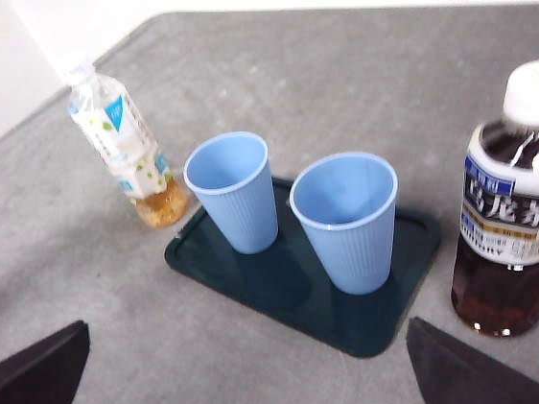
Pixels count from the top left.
The bottle at (102, 107) is the target. How far do I shift sideways and vertically to align in mm? Tell me briefly.
It needs 140 millimeters to the left and 29 millimeters up.

Which is nearer the gripper, the tray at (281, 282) or the cap at (526, 88)? Tell me briefly.
It's the cap.

How far in the gripper's pointing direction does the bottle at (102, 107) lie beyond the fingertips in mm? Tell me briefly.
It's 329 millimeters.

